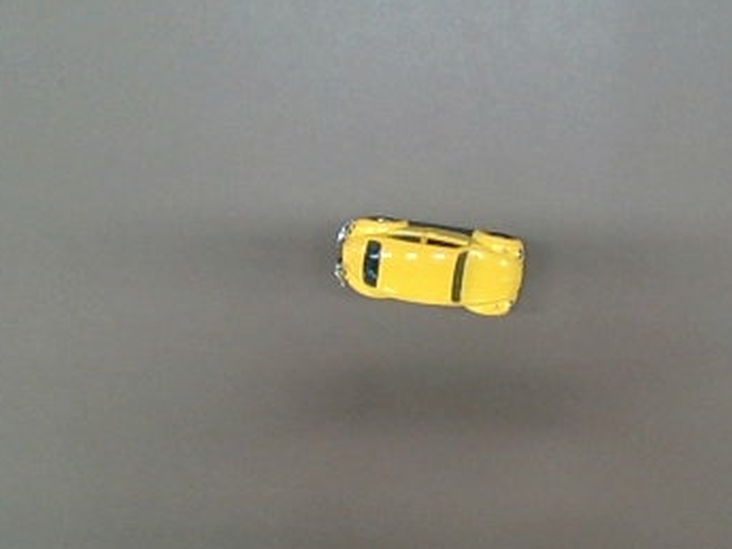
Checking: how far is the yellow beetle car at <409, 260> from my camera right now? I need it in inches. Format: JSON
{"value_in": 18.0}
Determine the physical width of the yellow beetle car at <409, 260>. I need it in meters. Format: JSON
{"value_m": 0.046}
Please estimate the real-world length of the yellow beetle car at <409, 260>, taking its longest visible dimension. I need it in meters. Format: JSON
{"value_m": 0.105}
